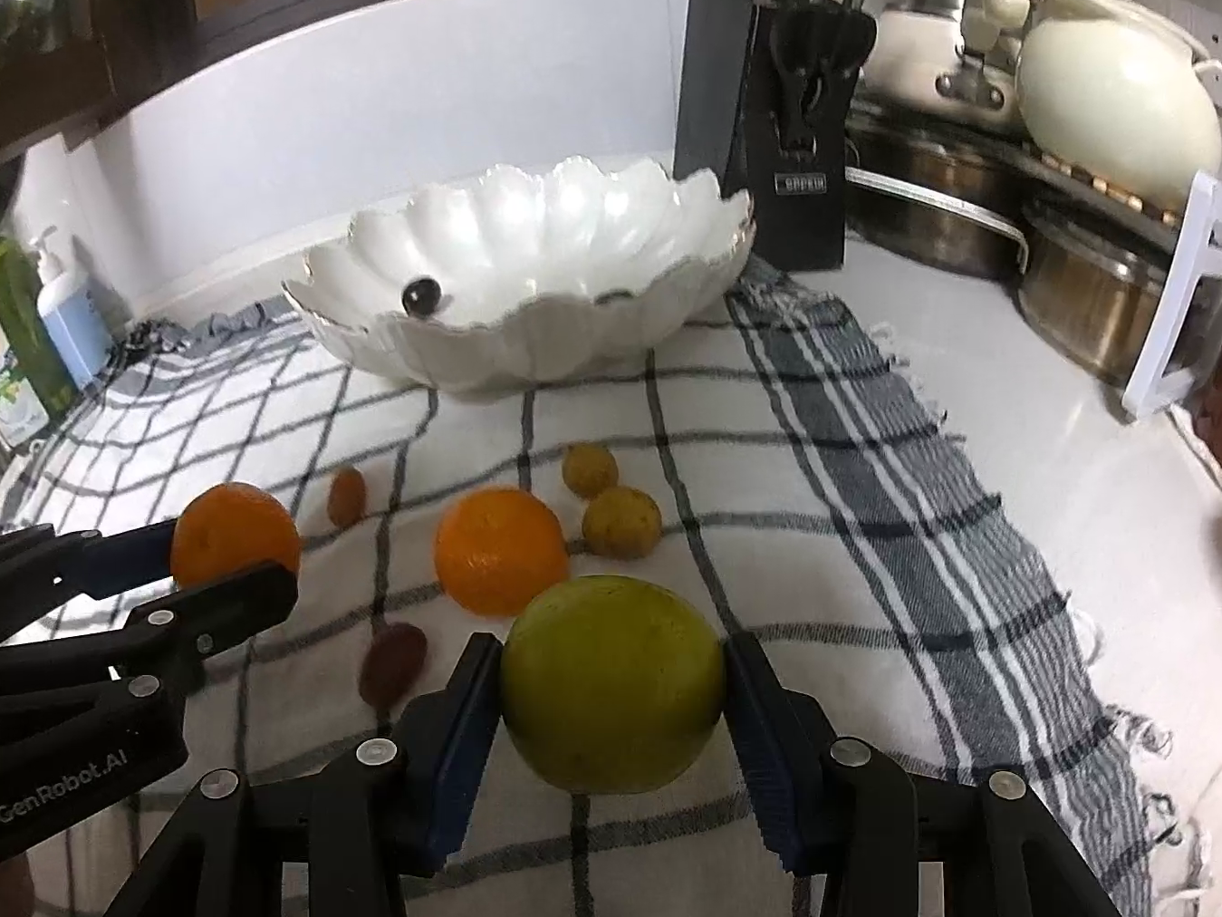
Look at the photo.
**Question:** Moving a pointer rightward across the image, is the orange seen at column 501, row 551 reached after the black knife block seen at column 727, row 126?
**Answer:** no

**Question:** Does the black knife block seen at column 727, row 126 fall short of being as close to the camera as the green citrus fruit seen at column 611, row 673?
**Answer:** yes

